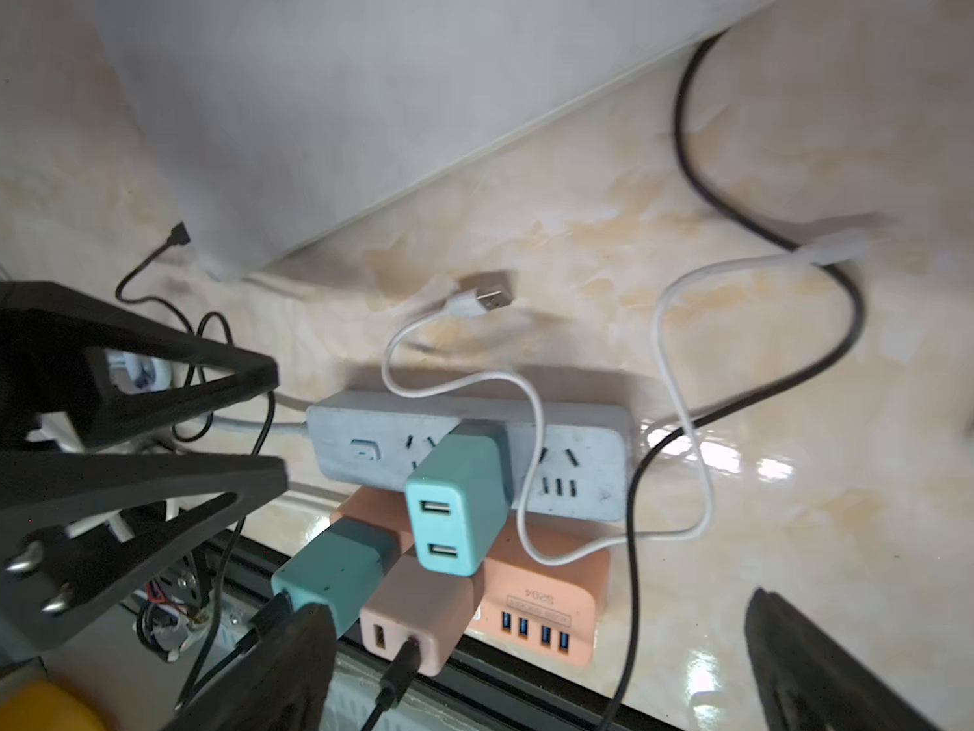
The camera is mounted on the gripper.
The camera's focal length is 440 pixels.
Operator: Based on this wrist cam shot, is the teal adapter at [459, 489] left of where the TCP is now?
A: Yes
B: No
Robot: A
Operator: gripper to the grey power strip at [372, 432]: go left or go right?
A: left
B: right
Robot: A
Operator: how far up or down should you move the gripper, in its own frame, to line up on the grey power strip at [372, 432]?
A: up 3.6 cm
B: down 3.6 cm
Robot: B
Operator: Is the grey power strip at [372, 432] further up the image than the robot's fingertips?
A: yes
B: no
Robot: A
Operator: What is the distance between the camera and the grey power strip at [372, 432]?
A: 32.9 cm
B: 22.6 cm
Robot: B
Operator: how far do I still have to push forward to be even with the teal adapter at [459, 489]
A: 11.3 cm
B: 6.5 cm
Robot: B
